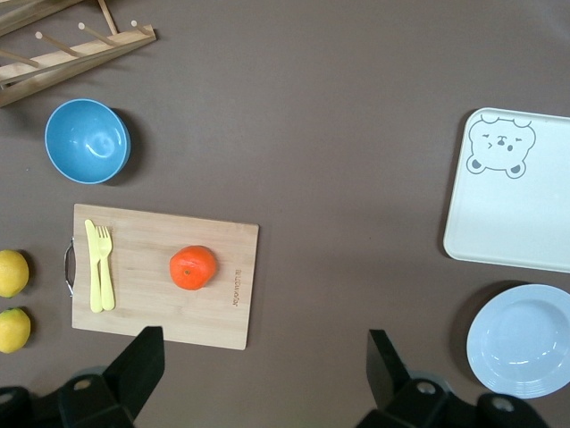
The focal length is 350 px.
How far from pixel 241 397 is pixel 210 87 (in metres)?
0.578

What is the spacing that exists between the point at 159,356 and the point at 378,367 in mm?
92

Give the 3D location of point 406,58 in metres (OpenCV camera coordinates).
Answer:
(0.204, -0.260, 0.577)

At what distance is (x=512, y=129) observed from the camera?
0.584m

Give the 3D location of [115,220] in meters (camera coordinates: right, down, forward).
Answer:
(-0.300, 0.011, 0.612)

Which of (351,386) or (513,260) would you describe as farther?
(351,386)

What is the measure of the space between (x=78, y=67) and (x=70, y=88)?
44 millimetres

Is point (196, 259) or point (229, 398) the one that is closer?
point (196, 259)

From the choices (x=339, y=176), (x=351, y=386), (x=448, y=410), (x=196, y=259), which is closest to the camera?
(x=448, y=410)

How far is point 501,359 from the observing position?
2.072 feet

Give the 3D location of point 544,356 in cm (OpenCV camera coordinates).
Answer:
(48.5, 26.5, 63.5)

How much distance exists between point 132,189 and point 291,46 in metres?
0.371

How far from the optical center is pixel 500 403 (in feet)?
0.312

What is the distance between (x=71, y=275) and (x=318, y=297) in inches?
18.03

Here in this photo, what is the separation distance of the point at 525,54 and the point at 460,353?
54.0cm

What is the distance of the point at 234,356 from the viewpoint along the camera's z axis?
65.4cm

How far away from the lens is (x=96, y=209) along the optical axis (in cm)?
61.1

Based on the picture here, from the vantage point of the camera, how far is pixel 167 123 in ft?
1.969

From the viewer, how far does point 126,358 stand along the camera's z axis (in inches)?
4.85

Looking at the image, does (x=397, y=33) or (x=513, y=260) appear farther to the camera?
(x=513, y=260)

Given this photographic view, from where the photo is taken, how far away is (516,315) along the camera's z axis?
0.623m

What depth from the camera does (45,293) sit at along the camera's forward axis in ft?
2.121

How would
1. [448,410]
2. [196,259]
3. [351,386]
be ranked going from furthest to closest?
[351,386], [196,259], [448,410]
